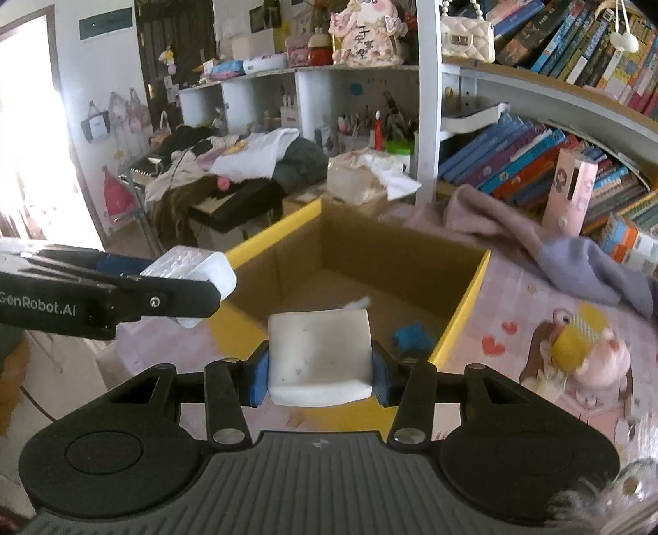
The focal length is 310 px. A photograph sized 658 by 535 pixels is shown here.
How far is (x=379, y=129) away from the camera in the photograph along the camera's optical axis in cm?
63.2

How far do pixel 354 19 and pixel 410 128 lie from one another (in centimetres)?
32.5

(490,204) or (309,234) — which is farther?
(490,204)

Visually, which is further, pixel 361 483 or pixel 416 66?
pixel 416 66

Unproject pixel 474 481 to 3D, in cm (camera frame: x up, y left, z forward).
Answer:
(-3.6, -2.7, 4.0)

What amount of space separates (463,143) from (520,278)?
1.106 ft

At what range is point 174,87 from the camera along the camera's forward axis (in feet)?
5.188

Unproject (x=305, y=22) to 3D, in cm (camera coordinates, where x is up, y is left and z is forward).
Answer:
(84.4, 4.4, 76.9)

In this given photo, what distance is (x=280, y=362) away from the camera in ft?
0.406

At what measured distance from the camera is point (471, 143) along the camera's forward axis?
0.558 metres

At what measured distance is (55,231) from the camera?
1783 millimetres

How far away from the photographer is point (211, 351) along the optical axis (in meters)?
0.365

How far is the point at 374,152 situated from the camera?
1.852ft

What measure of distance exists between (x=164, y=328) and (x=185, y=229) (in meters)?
0.407

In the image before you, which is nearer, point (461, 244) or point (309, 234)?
point (461, 244)

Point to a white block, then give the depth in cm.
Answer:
(321, 358), 12.5 cm

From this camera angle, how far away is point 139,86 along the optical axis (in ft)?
5.891

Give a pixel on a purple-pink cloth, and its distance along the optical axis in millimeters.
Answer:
(576,264), 365 millimeters

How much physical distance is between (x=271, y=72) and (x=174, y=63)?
1254 mm
